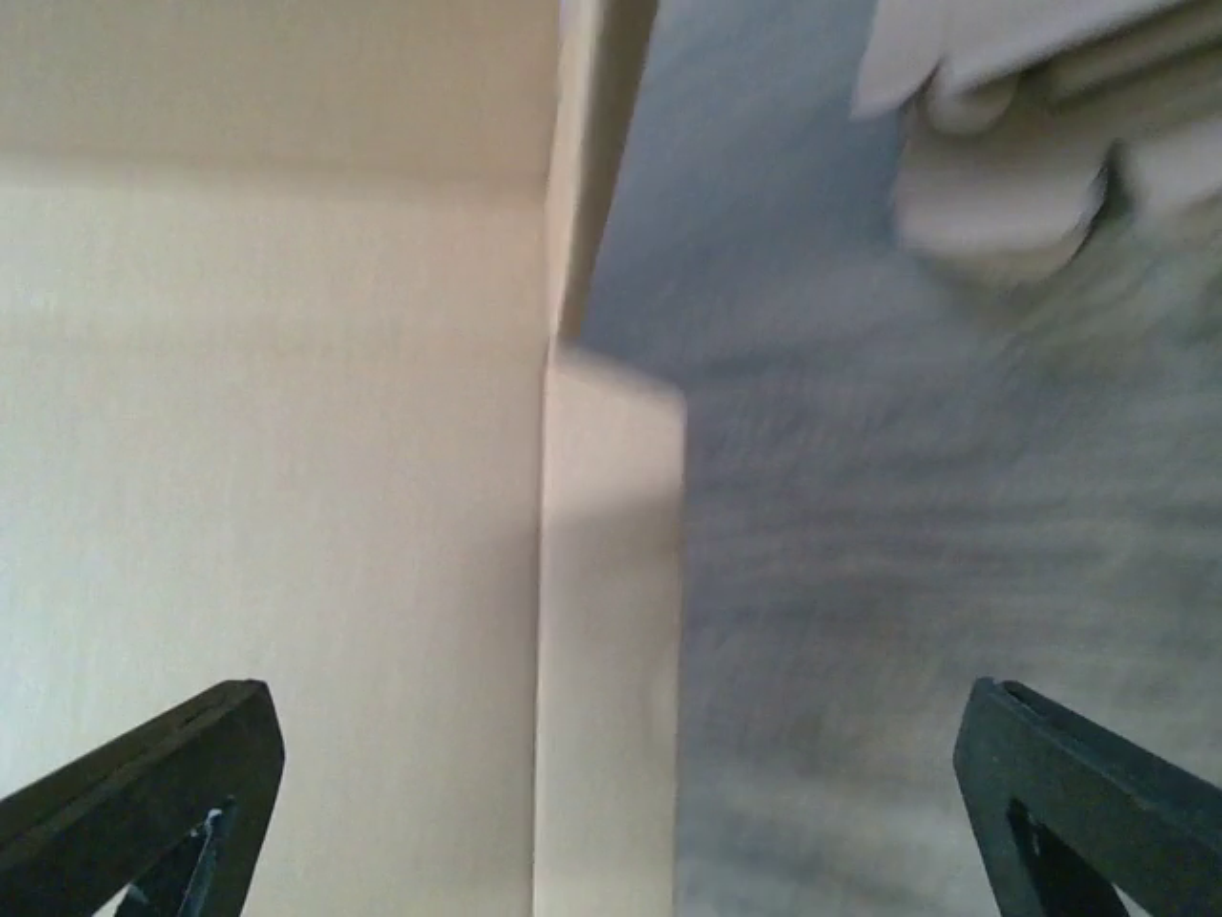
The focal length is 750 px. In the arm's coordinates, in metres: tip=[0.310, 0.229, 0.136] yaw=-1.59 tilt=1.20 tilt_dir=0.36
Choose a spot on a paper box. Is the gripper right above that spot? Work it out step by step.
Paper box: pixel (312, 457)
Spot straight below the gripper: (993, 834)
Offset right in the picture ≈ -0.060 m
Offset up in the picture ≈ 0.058 m
Picture right, in the arm's axes = (cos(yaw), sin(yaw)) = (cos(-1.59), sin(-1.59)) = (-0.019, -1.000)
Picture up, in the arm's axes = (-sin(yaw), cos(yaw)) = (1.000, -0.019)
Move = offset right × picture right + offset up × picture up = -0.060 × (-0.019, -1.000) + 0.058 × (1.000, -0.019) = (0.059, 0.059) m
Target = tip + move = (0.310, 0.229) + (0.059, 0.059) = (0.369, 0.288) m
Length of the move = √(0.059² + 0.059²) = 0.083 m
Lined up (within 0.02 m)? 0.083 ≥ 0.02, so no
